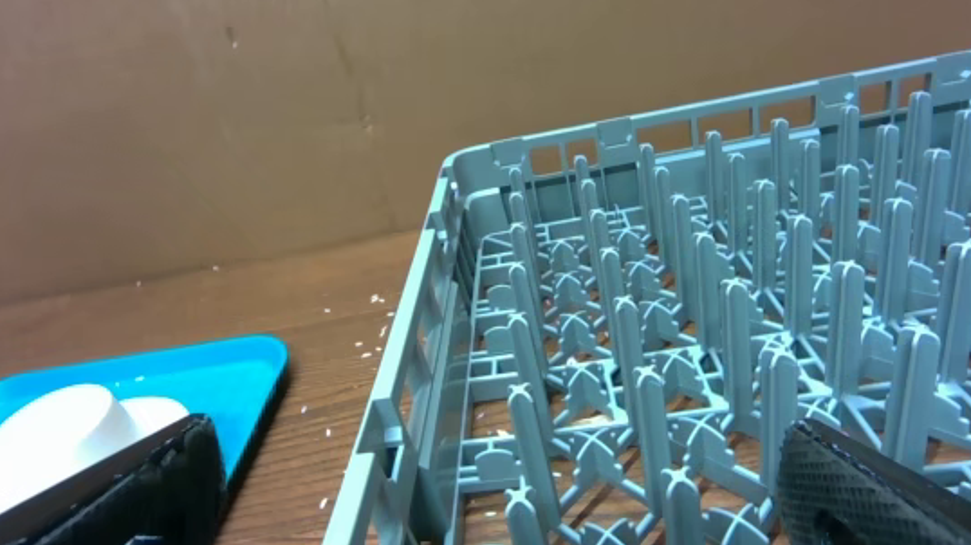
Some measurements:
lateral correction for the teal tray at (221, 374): left
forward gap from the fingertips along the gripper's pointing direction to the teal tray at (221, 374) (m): 0.297
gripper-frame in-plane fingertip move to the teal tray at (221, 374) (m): left by 0.220, down by 0.219
